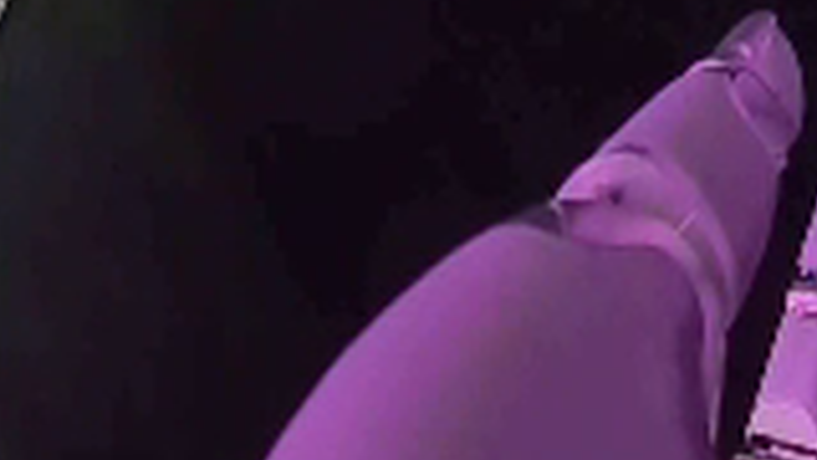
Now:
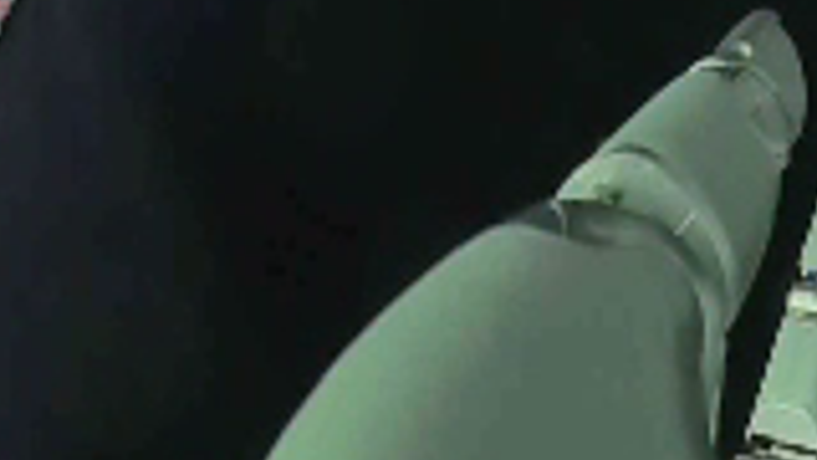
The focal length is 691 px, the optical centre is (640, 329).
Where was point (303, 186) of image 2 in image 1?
[324, 127]
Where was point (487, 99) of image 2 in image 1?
[507, 44]
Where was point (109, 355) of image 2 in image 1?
[128, 293]
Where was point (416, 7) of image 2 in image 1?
out of view
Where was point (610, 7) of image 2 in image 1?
out of view
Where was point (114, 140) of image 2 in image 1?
[133, 84]
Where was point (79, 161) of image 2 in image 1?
[97, 104]
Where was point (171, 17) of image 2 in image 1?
out of view
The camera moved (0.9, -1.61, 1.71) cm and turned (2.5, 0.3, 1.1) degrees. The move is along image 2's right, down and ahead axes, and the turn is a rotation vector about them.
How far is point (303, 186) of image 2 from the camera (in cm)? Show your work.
Same point in image 1: (324, 127)
Lens distortion: too large to triangulate
Estimated depth ≈ 67.4 cm
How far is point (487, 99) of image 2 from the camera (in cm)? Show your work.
Same point in image 1: (507, 44)
Lens distortion: too large to triangulate
Estimated depth ≈ 66.1 cm
